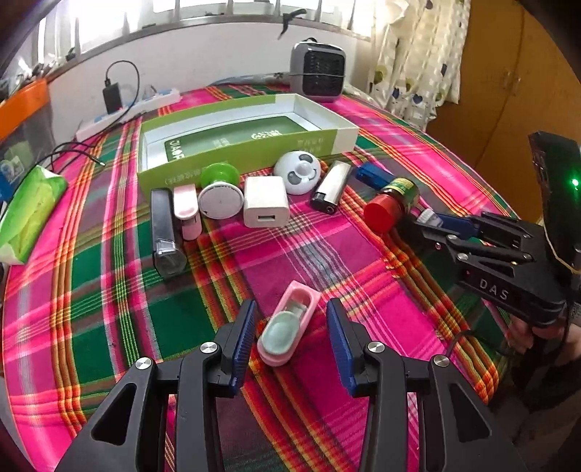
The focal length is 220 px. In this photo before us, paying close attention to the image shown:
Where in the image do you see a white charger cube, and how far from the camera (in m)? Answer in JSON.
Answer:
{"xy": [266, 202], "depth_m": 0.156}

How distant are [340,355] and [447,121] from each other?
1.148m

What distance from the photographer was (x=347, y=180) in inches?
8.12

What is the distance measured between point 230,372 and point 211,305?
0.212 ft

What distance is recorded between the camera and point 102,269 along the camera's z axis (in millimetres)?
129

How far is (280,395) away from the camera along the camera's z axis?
0.099 m

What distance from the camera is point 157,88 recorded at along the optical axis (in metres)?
0.395

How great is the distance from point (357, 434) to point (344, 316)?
0.235ft

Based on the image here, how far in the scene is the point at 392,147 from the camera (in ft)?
0.945

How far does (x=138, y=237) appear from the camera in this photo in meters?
0.150

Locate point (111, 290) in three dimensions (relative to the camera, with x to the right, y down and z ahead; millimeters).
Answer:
(-127, 31, 121)

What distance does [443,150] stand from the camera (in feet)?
1.095

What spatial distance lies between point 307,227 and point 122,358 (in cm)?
16.1

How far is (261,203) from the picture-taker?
0.154 meters

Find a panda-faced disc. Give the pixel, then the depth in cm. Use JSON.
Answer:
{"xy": [298, 173], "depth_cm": 18.5}

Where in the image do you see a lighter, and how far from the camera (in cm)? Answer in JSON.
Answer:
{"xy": [330, 187], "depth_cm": 18.8}

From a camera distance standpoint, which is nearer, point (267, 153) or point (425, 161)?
point (267, 153)

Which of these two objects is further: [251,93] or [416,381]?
[251,93]

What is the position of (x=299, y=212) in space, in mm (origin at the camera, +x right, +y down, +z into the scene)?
(8, -28, 181)

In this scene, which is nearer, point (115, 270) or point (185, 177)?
point (115, 270)
